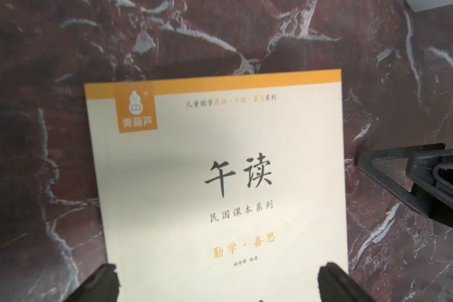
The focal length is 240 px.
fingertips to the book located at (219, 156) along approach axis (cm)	7.7
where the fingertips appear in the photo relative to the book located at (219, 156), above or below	below
